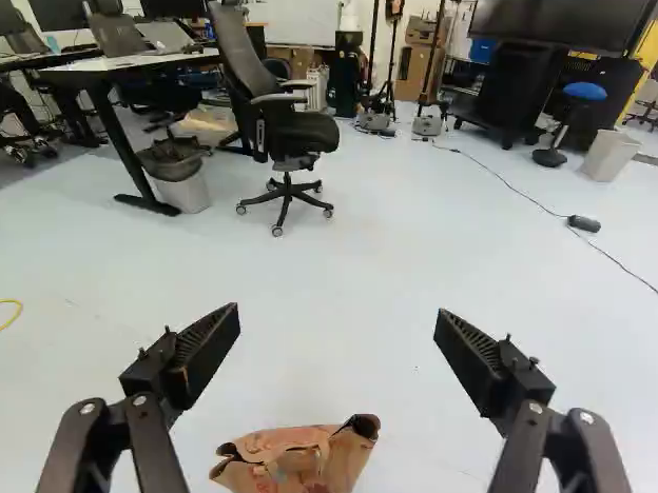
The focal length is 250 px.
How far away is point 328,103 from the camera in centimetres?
435.0

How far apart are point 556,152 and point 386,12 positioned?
2.41 m

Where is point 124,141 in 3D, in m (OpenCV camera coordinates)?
(-1.141, -0.586, 1.447)

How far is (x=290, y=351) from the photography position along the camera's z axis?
3.460 ft

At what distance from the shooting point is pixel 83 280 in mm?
1387

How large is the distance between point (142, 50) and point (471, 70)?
451.5cm

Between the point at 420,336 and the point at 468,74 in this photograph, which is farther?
the point at 468,74

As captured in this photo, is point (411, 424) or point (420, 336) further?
point (420, 336)

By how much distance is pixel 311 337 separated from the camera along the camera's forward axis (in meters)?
1.10

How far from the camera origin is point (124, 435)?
101mm

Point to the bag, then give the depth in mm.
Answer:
(295, 464), 536 mm

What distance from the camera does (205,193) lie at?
74.65 inches

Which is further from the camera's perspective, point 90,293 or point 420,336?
point 90,293

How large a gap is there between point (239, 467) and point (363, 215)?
5.178ft

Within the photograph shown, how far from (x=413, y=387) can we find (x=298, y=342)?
0.50 meters

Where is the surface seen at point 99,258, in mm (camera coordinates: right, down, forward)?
(-1379, 75, 1526)

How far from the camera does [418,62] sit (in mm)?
4323

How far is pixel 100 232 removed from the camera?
173.2 centimetres
